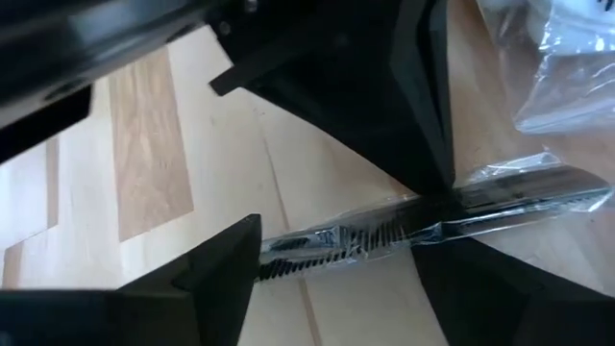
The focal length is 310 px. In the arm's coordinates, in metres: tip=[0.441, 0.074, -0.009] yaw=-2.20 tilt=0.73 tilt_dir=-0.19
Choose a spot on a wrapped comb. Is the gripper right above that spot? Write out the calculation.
Wrapped comb: pixel (404, 231)
Where the gripper would land: (338, 228)
Gap right in the image ≈ 0.023 m
Gap up in the image ≈ -0.002 m
Image right, in the arm's axes = (cos(yaw), sin(yaw)) = (cos(-2.20), sin(-2.20)) = (-0.589, -0.808)
Image up, in the arm's axes = (-sin(yaw), cos(yaw)) = (0.808, -0.589)
Move = gap right * image right + gap up * image up = 0.023 * (-0.589, -0.808) + (-0.002) * (0.808, -0.589) = (-0.015, -0.017) m
Target = tip + move = (0.441, 0.074) + (-0.015, -0.017) = (0.426, 0.057) m
Length of the move = sqrt((-0.015)^2 + (-0.017)^2) = 0.023 m
Lined up (within 0.02 m)? 0.023 >= 0.02, so no
